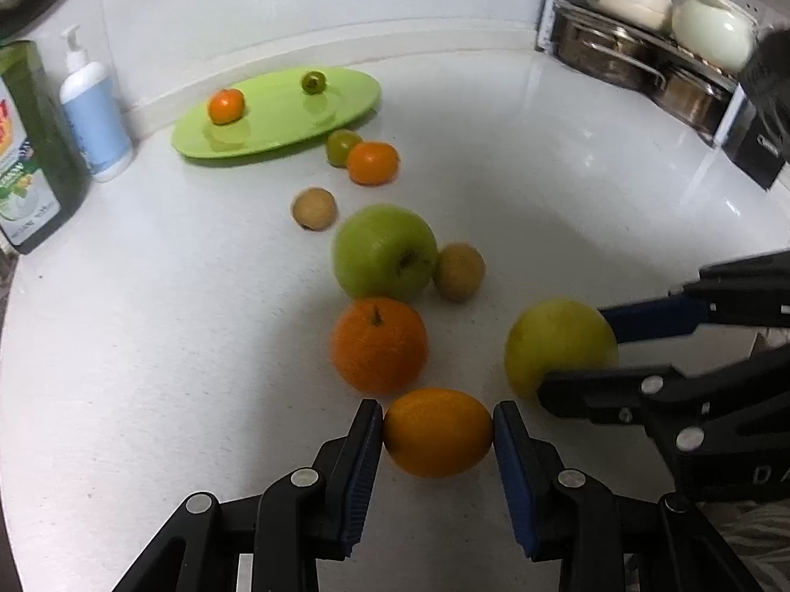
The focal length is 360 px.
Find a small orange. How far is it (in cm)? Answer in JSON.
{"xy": [380, 339], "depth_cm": 13.7}
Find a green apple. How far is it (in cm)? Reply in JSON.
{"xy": [383, 248], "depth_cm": 15.3}
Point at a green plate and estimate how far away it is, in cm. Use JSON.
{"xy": [281, 115], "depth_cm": 30.6}
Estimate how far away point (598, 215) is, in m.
0.25
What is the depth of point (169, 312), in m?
0.17
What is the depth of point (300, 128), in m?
0.28
